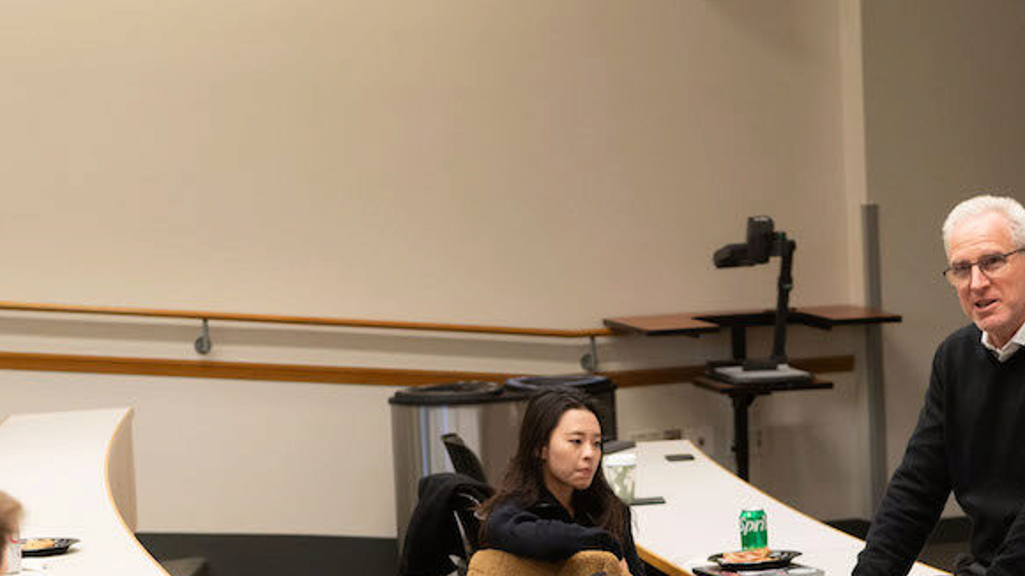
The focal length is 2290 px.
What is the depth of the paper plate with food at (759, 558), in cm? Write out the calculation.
Opposite edges: (707, 562), (799, 555)
Real size ≈ 23.4 cm
Size in the image = √((799 - 707)² + (562 - 555)²) = 92 px
Depth = focal length × real size / size in the image = 2290 × 23.4 / 92 = 582.5 cm
